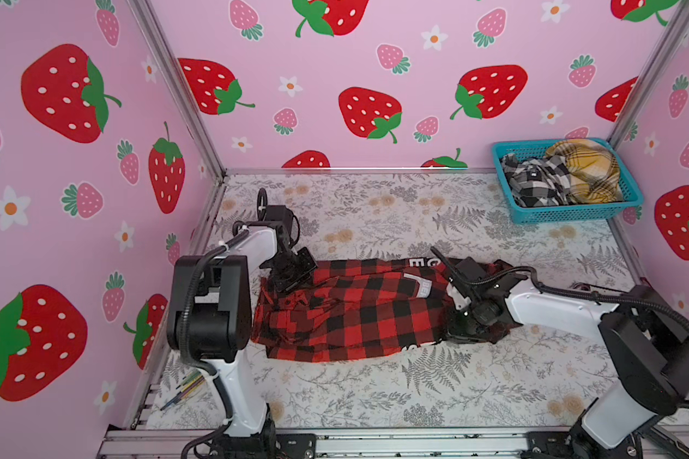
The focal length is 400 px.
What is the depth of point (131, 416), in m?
0.85
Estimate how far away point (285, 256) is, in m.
0.83
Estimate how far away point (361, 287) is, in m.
0.93
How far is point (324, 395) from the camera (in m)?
0.83
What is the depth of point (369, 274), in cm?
97.8
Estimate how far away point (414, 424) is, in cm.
79.1
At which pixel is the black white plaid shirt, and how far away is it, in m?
(534, 182), 1.069 m
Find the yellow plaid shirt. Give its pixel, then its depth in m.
(593, 171), 1.088 m
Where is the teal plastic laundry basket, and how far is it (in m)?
(545, 180), 1.086 m
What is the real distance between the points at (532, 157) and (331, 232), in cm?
63.4
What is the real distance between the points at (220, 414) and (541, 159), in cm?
100.8
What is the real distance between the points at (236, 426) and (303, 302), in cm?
33.1
